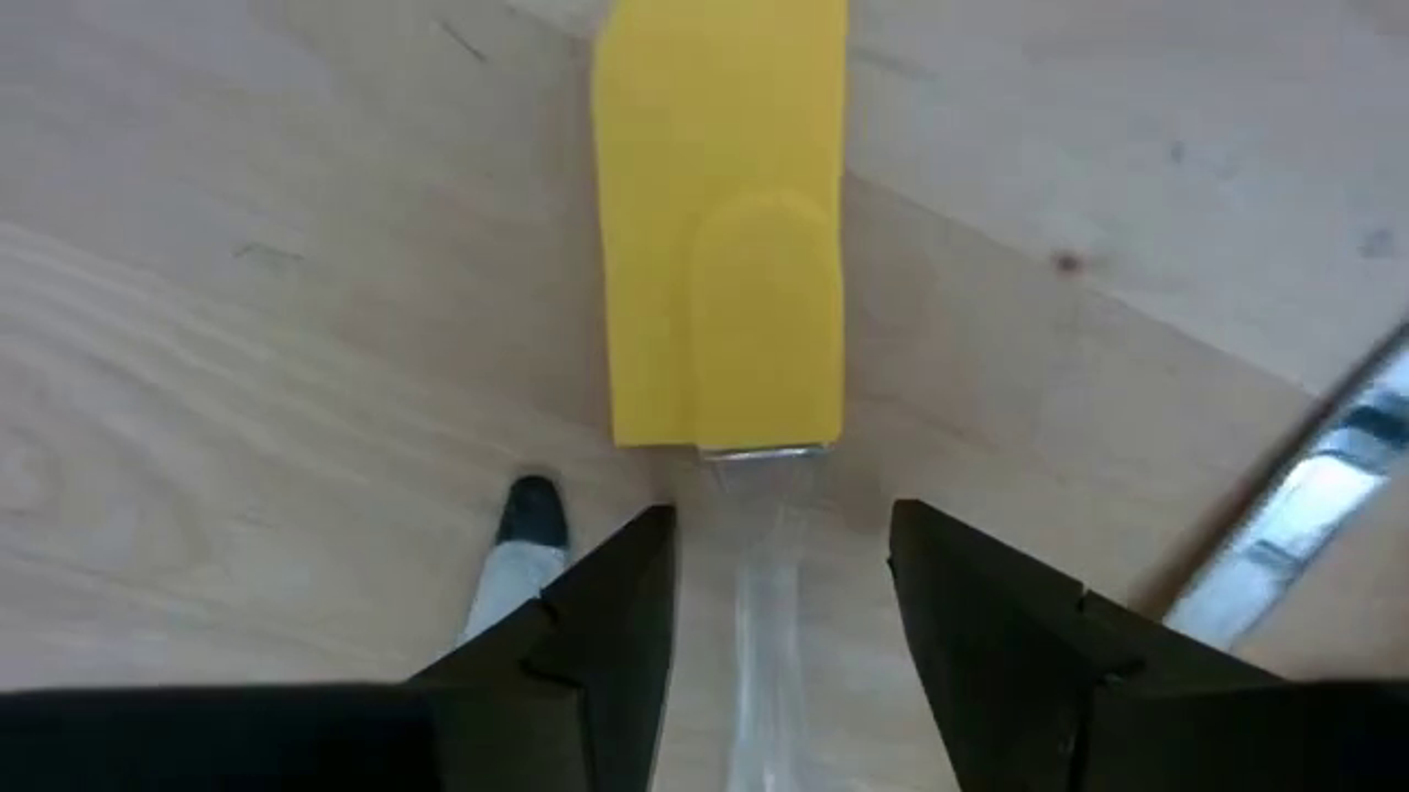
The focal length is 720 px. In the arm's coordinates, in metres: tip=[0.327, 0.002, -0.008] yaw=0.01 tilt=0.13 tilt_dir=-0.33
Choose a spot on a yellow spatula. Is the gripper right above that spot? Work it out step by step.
Yellow spatula: pixel (723, 221)
Spot straight below the gripper: (773, 521)
Error right in the image: about -0.009 m
Error up in the image: about 0.047 m
Image right, in the arm's axes = (cos(yaw), sin(yaw)) = (cos(0.01), sin(0.01)) = (1.000, 0.010)
Image up, in the arm's axes = (-sin(yaw), cos(yaw)) = (-0.010, 1.000)
Move = error right * image right + error up * image up = -0.009 * (1.000, 0.010) + 0.047 * (-0.010, 1.000) = (-0.009, 0.047) m
Goal = tip + move = (0.327, 0.002) + (-0.009, 0.047) = (0.318, 0.049) m
Length of the move = sqrt((-0.009)^2 + 0.047^2) = 0.048 m
Lined up (within 0.02 m)? 0.048 >= 0.02, so no
